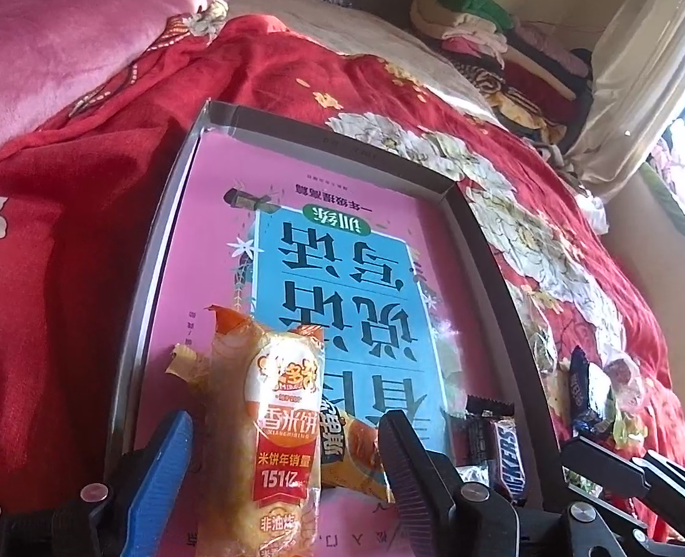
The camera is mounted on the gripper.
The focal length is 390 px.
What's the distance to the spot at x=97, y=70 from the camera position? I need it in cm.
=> 24.8
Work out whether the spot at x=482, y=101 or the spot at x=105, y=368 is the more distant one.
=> spot at x=482, y=101
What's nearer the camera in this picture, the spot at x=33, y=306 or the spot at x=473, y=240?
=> spot at x=33, y=306
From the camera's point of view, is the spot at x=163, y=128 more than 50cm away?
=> No
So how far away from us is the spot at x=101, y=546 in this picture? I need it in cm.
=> 5.0
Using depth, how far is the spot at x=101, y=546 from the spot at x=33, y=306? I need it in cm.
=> 14.3
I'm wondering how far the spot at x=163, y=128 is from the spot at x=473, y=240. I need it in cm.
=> 24.5
